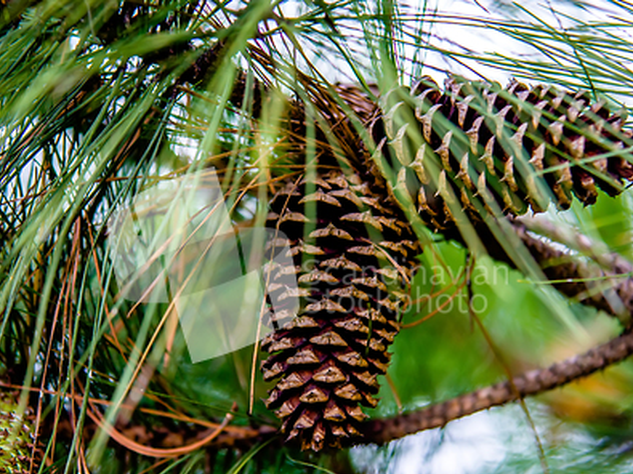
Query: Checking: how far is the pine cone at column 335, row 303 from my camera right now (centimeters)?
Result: ~22.7 centimeters
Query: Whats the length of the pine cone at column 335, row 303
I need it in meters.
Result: ~0.108 meters
